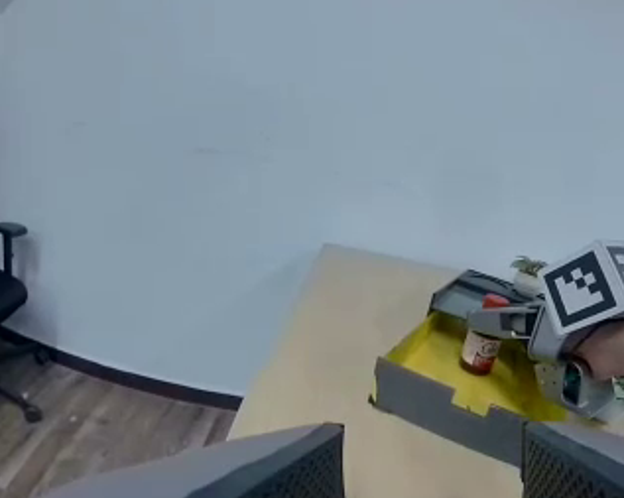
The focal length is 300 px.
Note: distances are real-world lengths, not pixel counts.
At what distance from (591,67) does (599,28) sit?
0.19m

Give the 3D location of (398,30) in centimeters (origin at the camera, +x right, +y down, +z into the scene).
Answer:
(21.6, -70.5, 82.6)

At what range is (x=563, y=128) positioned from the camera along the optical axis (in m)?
0.78

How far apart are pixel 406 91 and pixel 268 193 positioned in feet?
1.78

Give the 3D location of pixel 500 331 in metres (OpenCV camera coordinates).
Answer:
(0.188, 0.086, 0.253)

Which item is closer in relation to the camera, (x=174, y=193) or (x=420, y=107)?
(x=420, y=107)

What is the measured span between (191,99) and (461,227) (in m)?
0.99

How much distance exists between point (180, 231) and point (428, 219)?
84.3 cm

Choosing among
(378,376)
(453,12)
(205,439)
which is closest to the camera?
(378,376)

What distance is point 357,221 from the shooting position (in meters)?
0.98

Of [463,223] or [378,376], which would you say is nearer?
[378,376]

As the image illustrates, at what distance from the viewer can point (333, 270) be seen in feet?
2.36

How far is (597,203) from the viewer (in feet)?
2.64

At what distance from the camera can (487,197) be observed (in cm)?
88.9

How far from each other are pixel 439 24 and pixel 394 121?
1.207ft

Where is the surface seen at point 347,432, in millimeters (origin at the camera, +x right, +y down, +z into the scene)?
(22, 168, 250)

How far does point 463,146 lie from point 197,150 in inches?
33.97

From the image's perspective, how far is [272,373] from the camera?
0.33 metres

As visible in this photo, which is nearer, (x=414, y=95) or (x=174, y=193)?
(x=414, y=95)

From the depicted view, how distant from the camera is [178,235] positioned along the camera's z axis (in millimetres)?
1082

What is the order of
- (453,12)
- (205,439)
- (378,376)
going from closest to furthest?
(378,376) < (453,12) < (205,439)

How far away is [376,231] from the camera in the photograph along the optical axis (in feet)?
3.20

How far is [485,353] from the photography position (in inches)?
12.32
